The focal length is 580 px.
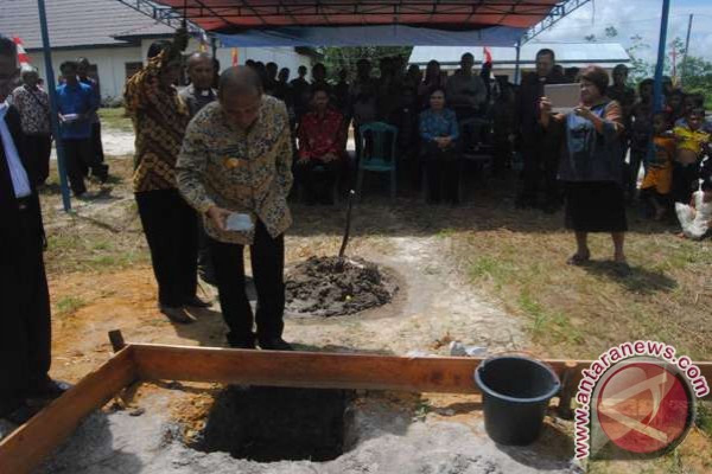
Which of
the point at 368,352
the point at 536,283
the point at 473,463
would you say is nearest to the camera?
the point at 473,463

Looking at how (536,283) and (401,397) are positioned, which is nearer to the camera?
(401,397)

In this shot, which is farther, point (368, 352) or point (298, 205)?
point (298, 205)

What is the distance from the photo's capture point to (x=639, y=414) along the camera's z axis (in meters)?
2.87

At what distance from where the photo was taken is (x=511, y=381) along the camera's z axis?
2.90m

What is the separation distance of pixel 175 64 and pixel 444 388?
258cm

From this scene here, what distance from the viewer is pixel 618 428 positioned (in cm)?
279

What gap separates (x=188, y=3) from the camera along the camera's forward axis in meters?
8.43

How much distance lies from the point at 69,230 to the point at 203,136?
4371 mm

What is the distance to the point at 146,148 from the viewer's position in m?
3.77

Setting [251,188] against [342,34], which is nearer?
[251,188]

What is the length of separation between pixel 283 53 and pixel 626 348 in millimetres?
24674

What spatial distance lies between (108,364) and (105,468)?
0.61m

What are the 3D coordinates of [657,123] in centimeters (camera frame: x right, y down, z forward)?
(360, -136, 690)

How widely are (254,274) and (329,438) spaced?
3.35 feet

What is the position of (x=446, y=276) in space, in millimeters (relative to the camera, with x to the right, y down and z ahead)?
(797, 348, 5086)

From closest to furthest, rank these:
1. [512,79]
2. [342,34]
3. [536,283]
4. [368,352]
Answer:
[368,352]
[536,283]
[342,34]
[512,79]

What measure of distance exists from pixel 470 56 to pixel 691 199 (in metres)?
3.51

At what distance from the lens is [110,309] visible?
434cm

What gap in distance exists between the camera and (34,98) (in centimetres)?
747

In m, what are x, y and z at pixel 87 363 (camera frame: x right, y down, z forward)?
(-1.64, 0.77, 3.53)

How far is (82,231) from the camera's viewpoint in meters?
6.50

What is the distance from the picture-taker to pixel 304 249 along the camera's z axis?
5.89 m
